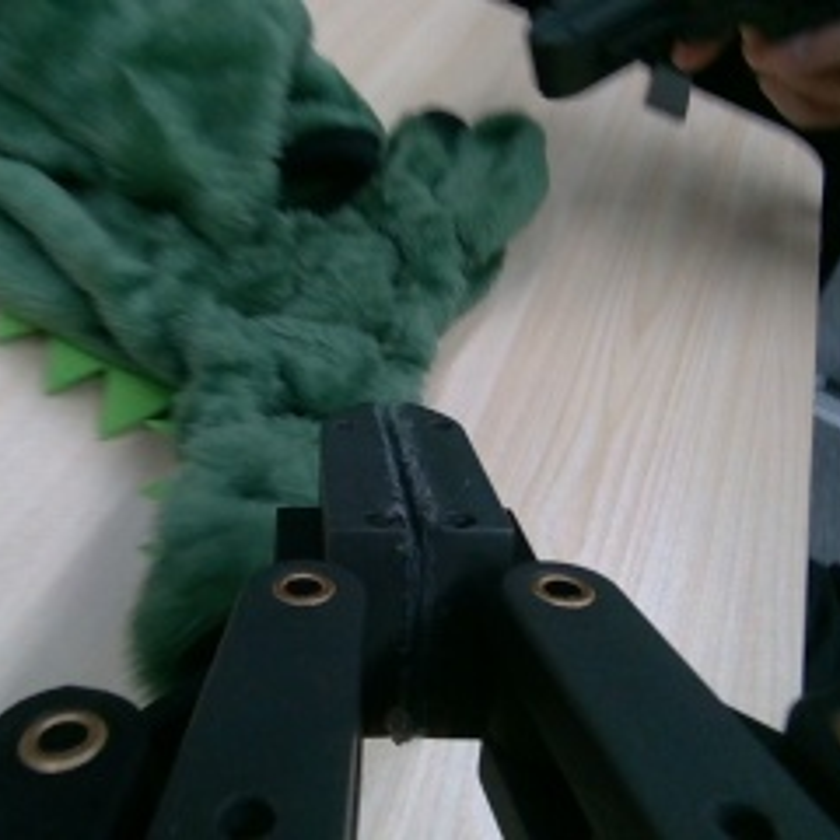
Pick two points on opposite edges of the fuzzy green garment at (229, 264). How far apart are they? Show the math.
Real size ≈ 15.5 cm
Edges: (67, 341), (529, 123)
Size in the image = √((529 - 67)² + (341 - 123)²) = 511 px
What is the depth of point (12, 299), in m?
0.205
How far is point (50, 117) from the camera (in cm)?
20.6
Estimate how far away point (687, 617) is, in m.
0.205
